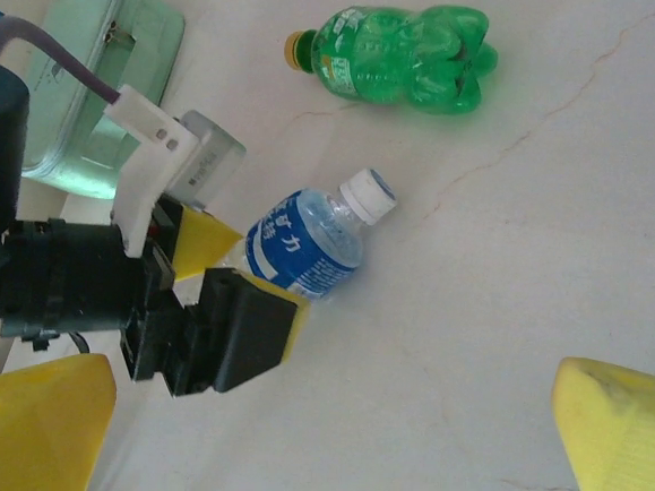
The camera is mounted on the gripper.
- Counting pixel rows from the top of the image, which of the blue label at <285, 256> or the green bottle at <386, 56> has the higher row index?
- the blue label
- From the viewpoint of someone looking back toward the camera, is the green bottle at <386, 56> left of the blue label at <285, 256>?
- yes
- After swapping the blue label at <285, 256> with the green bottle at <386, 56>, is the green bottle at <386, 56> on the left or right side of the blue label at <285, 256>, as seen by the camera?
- left
